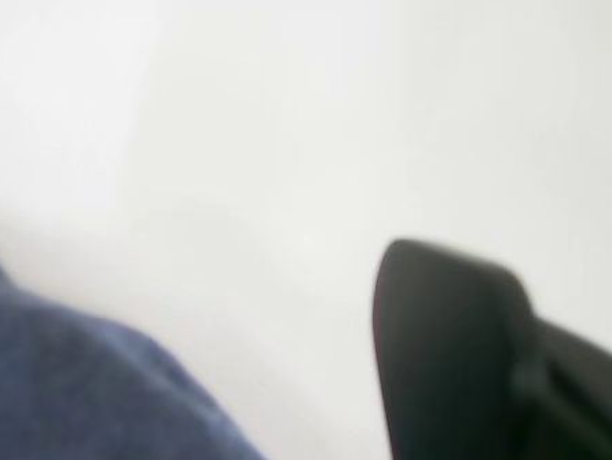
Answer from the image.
[request] Tell me how far into the scene pixel (x=50, y=245) sits, measured from the camera. Measure in cm. Digits only.
[reply] 20.3
[request] distance camera pixel (x=508, y=199)
Measure in cm. Digits only.
[reply] 19.9
[request] What distance is pixel (x=205, y=265) from the camera at in cm? Digits only.
[reply] 19.8
[request] How much distance separates the camera from pixel (x=95, y=259) in cm? Digits only.
[reply] 20.1
